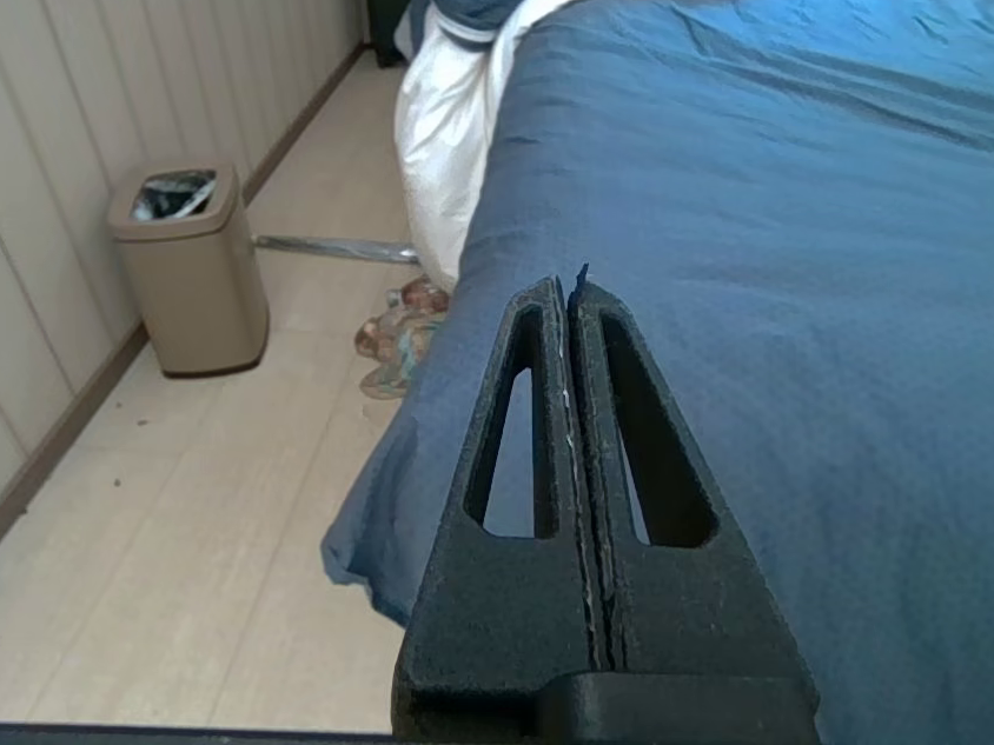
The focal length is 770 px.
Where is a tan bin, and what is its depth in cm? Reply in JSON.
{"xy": [190, 254], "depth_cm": 107.2}
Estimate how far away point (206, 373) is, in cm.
119.4
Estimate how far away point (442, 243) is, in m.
1.080
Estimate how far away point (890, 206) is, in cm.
51.8
